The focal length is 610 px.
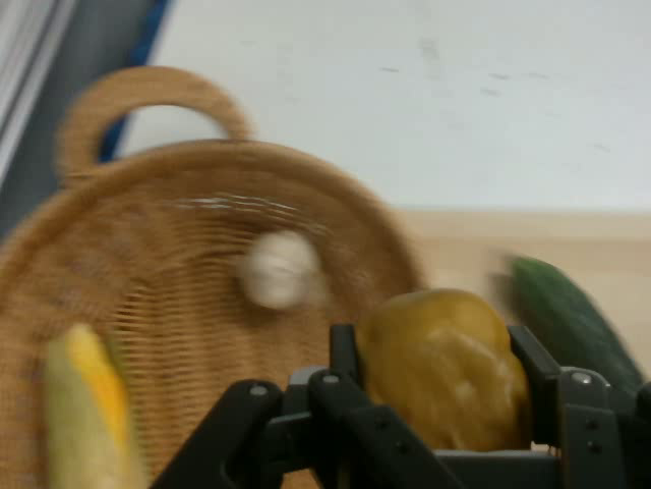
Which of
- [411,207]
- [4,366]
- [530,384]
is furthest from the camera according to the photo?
[411,207]

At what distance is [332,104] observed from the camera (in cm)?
46.6

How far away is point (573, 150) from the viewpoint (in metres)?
0.448

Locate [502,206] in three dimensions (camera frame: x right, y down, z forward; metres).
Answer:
(0.124, -0.026, 0.434)

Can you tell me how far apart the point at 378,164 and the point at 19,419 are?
0.279 meters

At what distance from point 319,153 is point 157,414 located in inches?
8.26

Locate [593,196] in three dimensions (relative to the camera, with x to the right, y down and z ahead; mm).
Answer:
(187, -33, 435)

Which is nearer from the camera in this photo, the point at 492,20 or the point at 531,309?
the point at 531,309

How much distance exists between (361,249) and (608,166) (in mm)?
199

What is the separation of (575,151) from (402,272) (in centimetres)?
18.1

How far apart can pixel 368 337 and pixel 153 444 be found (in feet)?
0.785

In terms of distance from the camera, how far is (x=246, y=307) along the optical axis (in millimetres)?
396

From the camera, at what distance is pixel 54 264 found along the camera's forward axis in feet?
1.188

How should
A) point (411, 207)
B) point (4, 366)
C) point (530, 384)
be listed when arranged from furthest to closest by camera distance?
point (411, 207), point (4, 366), point (530, 384)

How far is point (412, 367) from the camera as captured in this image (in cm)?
14.9

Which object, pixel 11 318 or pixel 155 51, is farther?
pixel 155 51

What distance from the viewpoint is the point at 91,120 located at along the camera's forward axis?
0.330 meters

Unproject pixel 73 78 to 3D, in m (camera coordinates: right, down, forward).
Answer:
(-0.218, -0.142, 0.537)

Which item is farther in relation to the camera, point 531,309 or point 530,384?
point 531,309

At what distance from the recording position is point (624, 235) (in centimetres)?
42.4

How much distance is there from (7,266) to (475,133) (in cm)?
32.0

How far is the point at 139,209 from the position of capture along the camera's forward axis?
37.8 cm

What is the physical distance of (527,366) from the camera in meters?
0.155
